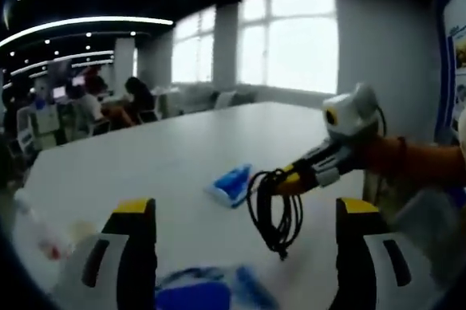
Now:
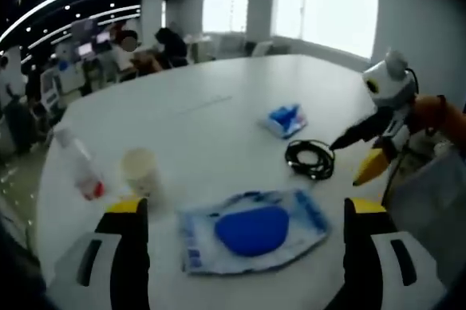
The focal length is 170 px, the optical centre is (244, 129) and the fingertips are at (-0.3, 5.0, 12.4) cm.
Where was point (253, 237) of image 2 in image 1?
out of view
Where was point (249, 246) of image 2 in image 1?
out of view
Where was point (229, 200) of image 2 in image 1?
[170, 275]
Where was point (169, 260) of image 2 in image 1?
out of view
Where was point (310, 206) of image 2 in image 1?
[253, 284]
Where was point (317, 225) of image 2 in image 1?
[261, 302]
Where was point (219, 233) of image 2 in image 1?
[162, 305]
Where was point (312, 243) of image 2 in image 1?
out of view
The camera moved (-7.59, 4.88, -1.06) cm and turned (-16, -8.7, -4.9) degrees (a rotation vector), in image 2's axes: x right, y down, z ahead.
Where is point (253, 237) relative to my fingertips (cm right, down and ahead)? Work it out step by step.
Same point in image 1: out of view, so can't triangulate
Estimated depth: about 19.5 cm
Right of the camera: about 1.1 cm
Down from the camera: about 14.6 cm
From the fingertips = (right, down, depth) - fingertips = (1.1, 14.6, 19.5) - (-0.3, 5.0, 12.4) = (1.4, 9.6, 7.1) cm
Would the fingertips close on that exact spot? no
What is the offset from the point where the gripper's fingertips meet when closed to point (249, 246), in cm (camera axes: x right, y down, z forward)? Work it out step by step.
Same point in image 1: out of view, so can't triangulate
Estimated depth: about 18.4 cm
Right of the camera: about 0.6 cm
Down from the camera: about 15.4 cm
From the fingertips = (right, down, depth) - fingertips = (0.6, 15.4, 18.4) - (-0.3, 5.0, 12.4) = (0.9, 10.4, 6.0) cm
Would the fingertips close on that exact spot? no
